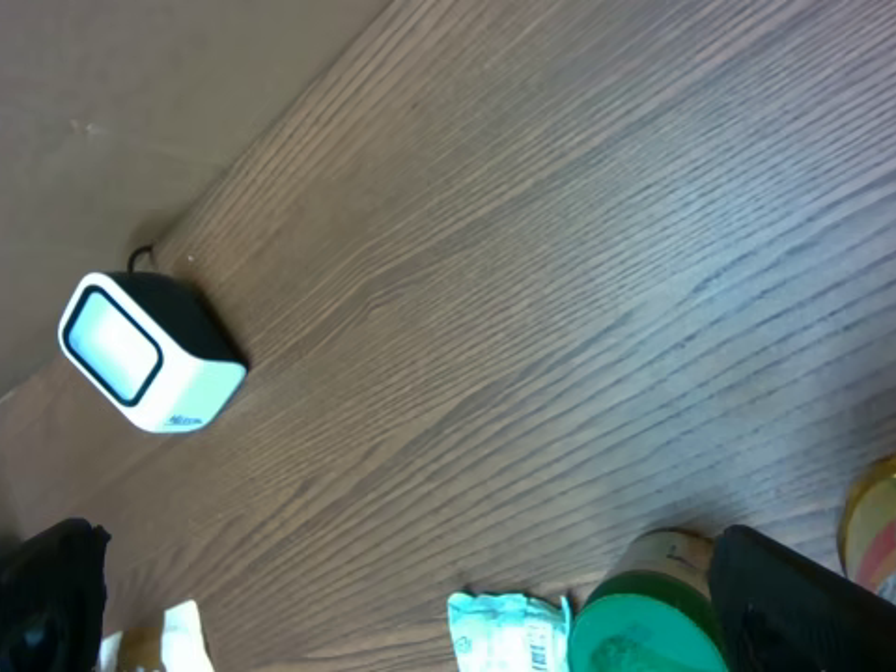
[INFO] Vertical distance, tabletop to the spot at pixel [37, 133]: 138 millimeters
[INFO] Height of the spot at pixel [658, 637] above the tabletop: 83 millimeters
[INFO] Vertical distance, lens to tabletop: 330 millimeters
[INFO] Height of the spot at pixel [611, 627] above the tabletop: 83 millimeters
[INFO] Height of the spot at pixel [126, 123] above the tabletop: 94 millimeters
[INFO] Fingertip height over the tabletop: 252 millimeters
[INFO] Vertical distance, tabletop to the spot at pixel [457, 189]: 0 millimeters
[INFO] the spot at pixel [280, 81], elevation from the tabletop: 21 millimeters
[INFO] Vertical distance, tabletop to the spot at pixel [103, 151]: 94 millimeters
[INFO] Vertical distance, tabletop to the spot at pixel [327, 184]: 0 millimeters
